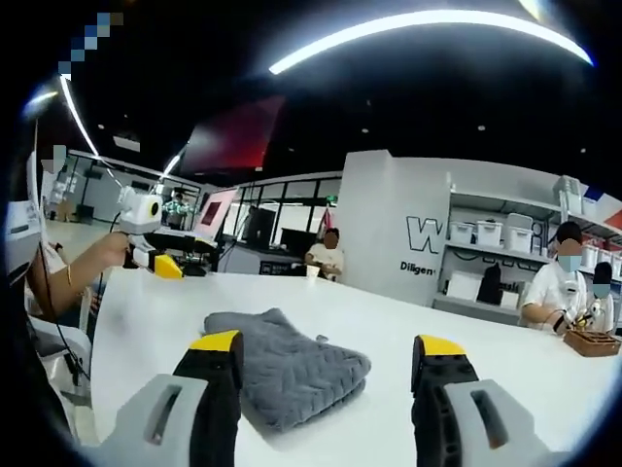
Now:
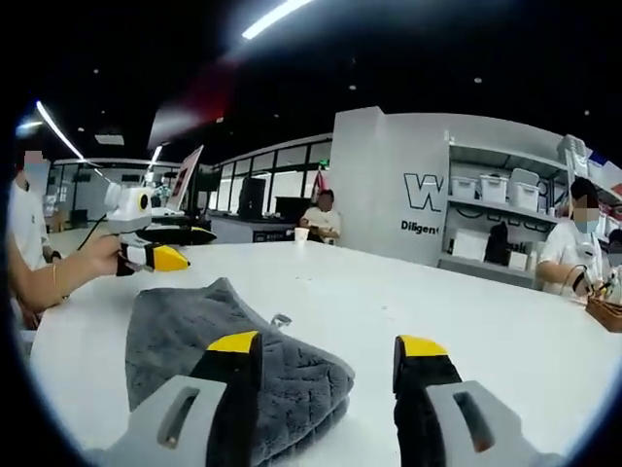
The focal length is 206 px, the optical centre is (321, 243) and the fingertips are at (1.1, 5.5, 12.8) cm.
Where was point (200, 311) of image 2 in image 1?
[264, 332]
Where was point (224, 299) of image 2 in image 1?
[279, 323]
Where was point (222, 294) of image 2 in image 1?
[278, 319]
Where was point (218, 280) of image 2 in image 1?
[271, 309]
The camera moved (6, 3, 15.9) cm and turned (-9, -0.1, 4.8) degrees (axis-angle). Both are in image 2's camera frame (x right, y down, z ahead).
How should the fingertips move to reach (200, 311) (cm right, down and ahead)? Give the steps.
In image 1: (264, 332)
Lens distortion: too large to triangulate
Depth ≈ 20.8 cm
Right of the camera ≈ -14.7 cm
Down from the camera ≈ 8.3 cm
Offset = (right, down, depth) - fingertips = (-14.7, 8.3, 20.8) - (1.1, 5.5, 12.8) = (-15.8, 2.8, 8.0) cm
Between the fingers? no
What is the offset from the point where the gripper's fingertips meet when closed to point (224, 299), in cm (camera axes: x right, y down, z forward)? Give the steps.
In image 1: (279, 323)
Lens distortion: too large to triangulate
Depth ≈ 24.8 cm
Right of the camera ≈ -13.2 cm
Down from the camera ≈ 7.6 cm
Offset = (right, down, depth) - fingertips = (-13.2, 7.6, 24.8) - (1.1, 5.5, 12.8) = (-14.3, 2.1, 12.0) cm
Between the fingers? no
